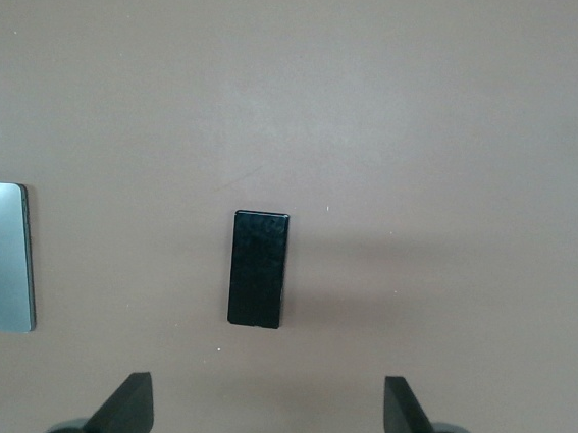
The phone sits 37 cm from the gripper's fingertips.
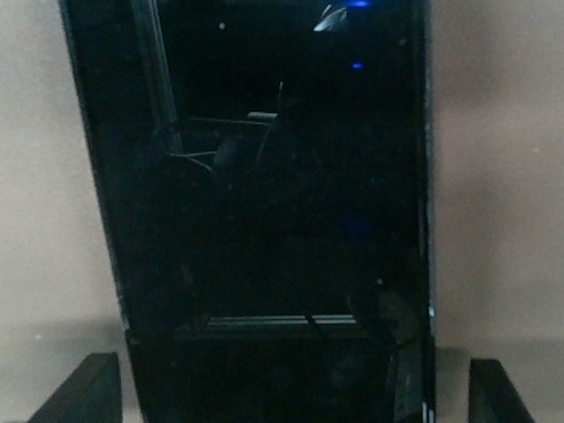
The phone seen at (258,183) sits 7 cm from the gripper's fingertips.
